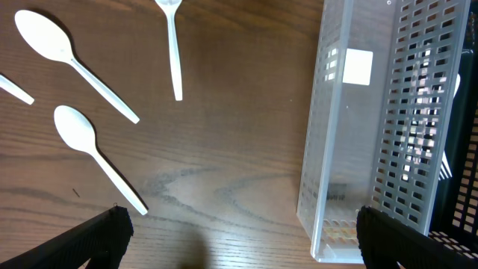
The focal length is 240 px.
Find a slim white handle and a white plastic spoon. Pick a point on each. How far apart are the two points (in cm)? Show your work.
Slim white handle: pixel (100, 87), depth ≈ 29.3 cm
White plastic spoon: pixel (7, 85), depth ≈ 28.1 cm
Offset in the image plane ≈ 10.2 cm
Depth offset = 29.3 − 28.1 = 1.2 cm
Distance = √(offset in the image plane² + depth offset²) = √(10.2² + 1.2²) = 10.3 cm
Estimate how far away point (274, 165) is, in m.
0.329
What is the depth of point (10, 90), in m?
0.282
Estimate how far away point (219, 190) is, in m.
0.324
